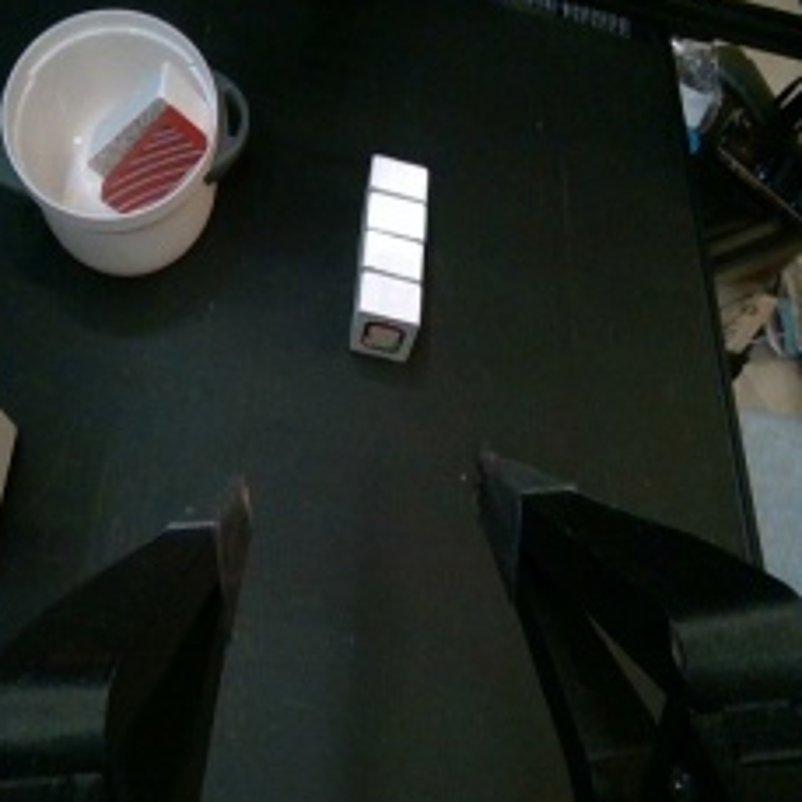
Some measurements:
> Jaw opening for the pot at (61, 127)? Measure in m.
0.111 metres
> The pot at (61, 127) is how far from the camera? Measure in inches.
12.8 inches
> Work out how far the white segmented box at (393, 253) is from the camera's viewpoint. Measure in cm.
32.4 centimetres
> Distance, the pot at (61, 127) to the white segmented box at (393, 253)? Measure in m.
0.206 metres
